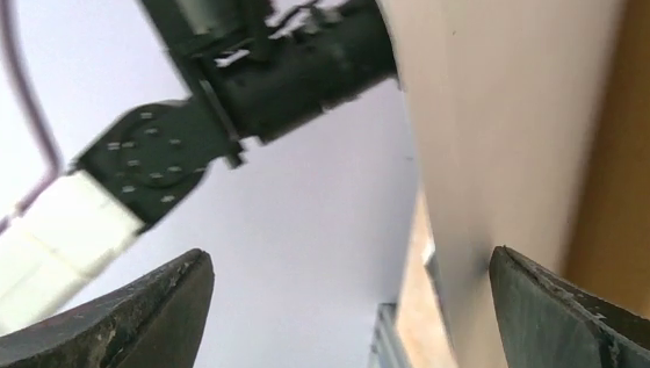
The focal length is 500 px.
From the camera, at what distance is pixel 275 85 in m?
0.296

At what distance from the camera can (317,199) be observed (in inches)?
24.98

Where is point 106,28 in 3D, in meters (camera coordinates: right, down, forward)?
(-0.227, -0.162, 0.543)

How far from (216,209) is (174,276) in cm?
51.0

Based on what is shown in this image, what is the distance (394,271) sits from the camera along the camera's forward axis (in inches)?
26.86

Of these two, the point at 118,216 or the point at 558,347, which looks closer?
the point at 558,347

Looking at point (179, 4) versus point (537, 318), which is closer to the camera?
point (537, 318)

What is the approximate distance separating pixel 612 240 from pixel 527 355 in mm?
168

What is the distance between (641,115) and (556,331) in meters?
0.184

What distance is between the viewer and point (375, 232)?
0.660 metres

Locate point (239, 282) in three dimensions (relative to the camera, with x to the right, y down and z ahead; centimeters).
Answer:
(-10.9, 12.8, 65.9)

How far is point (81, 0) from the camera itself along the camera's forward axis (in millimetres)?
532

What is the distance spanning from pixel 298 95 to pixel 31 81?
0.389 m

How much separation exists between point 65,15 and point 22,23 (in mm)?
42

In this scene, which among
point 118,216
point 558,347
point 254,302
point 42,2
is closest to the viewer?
point 558,347

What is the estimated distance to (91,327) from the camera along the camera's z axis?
89 mm

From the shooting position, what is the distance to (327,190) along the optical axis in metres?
0.633

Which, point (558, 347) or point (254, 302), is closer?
point (558, 347)

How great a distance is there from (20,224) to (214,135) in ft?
0.399

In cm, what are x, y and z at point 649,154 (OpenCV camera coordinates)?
(15.6, -1.4, 22.8)

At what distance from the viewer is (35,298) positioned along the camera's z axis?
308 mm

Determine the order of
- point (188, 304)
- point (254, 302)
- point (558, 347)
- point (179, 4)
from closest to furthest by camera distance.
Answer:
point (558, 347) → point (188, 304) → point (179, 4) → point (254, 302)

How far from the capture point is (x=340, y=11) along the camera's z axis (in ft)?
0.991
